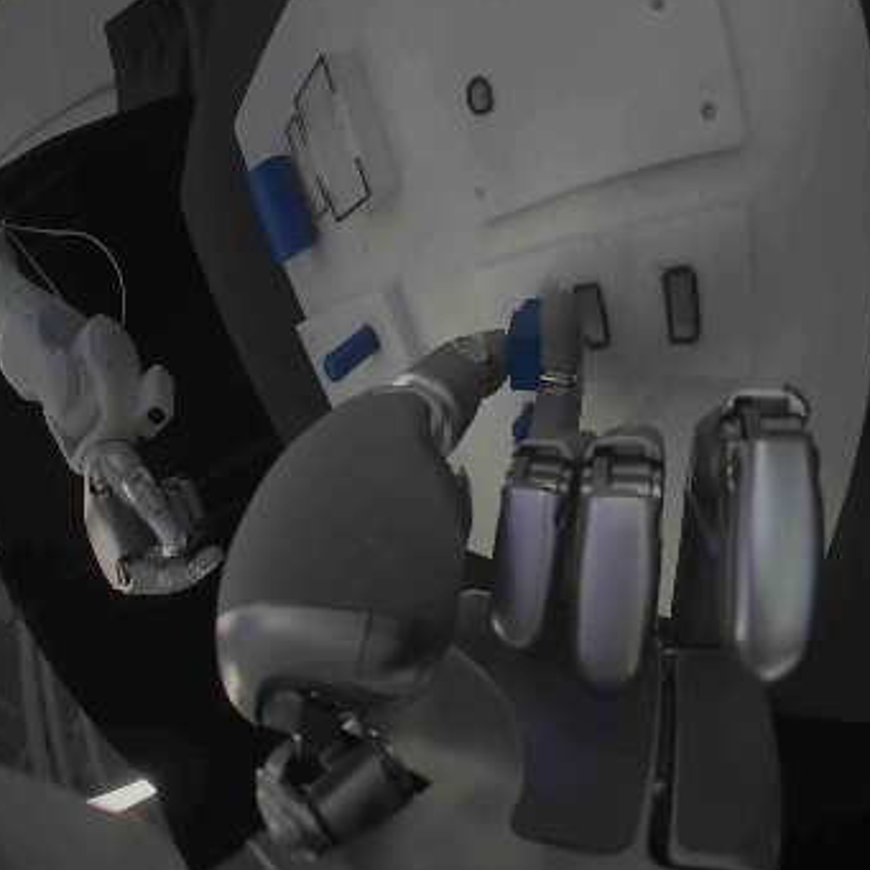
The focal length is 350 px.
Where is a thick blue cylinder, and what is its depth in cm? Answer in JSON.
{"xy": [289, 228], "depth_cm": 21.5}
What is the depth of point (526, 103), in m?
0.110
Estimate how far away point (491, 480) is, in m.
0.248
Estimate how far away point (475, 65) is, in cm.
11.2
